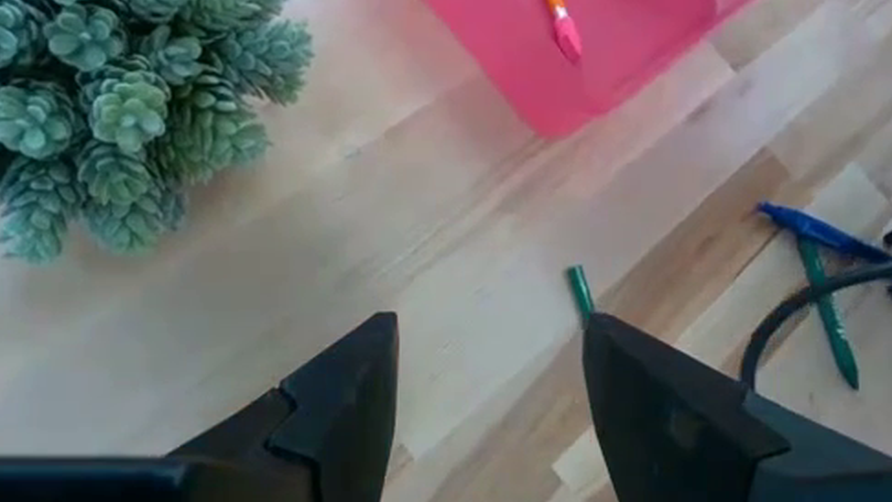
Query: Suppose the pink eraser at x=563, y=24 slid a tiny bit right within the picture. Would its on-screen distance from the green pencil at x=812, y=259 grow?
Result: No
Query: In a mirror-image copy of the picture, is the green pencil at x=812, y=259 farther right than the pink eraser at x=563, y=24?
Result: No
